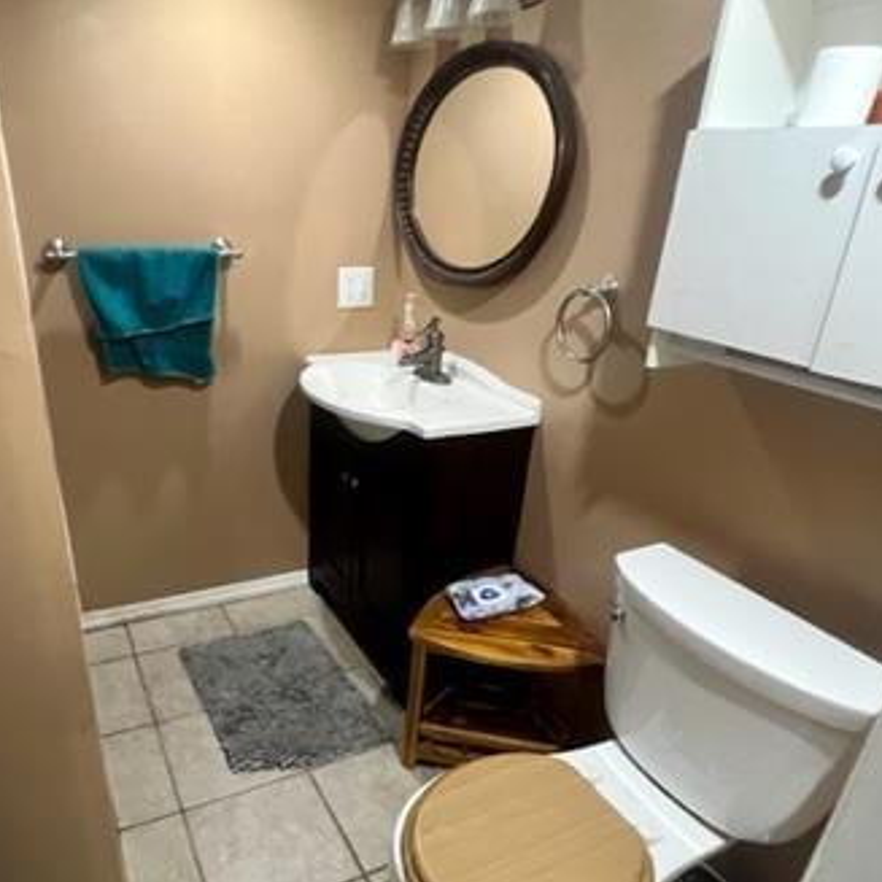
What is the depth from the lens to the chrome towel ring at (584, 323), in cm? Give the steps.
Edge pixels: (588, 284), (588, 368)
Actual span parallel to the image plane ≈ 19.7 cm
Span in the image = 368 − 284 = 84 px
Focal length ≈ 700 px
Depth = focal length × actual span ÷ span in the image = 700 × 19.7 ÷ 84 = 164.2 cm
